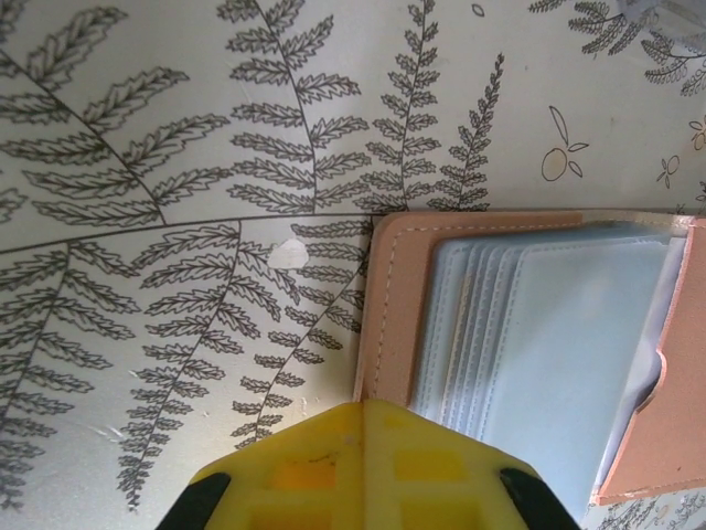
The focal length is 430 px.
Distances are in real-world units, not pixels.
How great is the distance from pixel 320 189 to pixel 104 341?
43 millimetres

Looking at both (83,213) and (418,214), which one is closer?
(83,213)

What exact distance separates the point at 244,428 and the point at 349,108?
64mm

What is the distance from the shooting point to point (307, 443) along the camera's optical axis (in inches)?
2.85

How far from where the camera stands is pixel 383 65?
0.244ft

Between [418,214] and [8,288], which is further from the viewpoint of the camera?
[418,214]

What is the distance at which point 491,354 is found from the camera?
93mm

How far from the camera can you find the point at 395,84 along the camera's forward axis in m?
0.077

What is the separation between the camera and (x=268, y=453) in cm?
7.0

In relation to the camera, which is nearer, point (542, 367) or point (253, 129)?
point (253, 129)

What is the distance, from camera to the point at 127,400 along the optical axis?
7.2cm

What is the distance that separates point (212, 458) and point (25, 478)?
0.029 meters

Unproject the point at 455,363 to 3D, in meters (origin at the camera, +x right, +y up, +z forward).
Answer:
(0.021, -0.021, 0.092)

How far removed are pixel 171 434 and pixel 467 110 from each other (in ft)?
0.275

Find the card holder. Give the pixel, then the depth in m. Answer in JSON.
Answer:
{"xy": [388, 309], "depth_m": 0.086}

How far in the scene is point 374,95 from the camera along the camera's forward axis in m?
0.075

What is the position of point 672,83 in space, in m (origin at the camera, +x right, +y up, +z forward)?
(0.084, 0.049, 0.113)

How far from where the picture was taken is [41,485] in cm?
7.0
